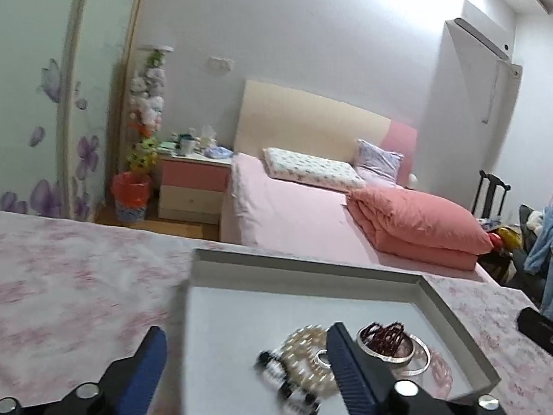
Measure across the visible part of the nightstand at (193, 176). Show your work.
True span ≈ 45.9 cm
Edge pixels: (189, 220), (196, 153)
Span in the image = √((196 - 189)² + (220 - 153)²) = 67 px
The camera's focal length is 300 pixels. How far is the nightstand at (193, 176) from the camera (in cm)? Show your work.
Distance from the camera = focal length × true span / span in the image = 300 × 45.9 / 67 = 205.5 cm
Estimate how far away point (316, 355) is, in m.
0.27
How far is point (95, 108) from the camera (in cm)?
149.7
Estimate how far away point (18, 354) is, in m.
0.19
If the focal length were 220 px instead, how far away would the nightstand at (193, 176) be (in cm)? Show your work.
Distance from the camera = focal length × true span / span in the image = 220 × 45.9 / 67 = 150.7 cm
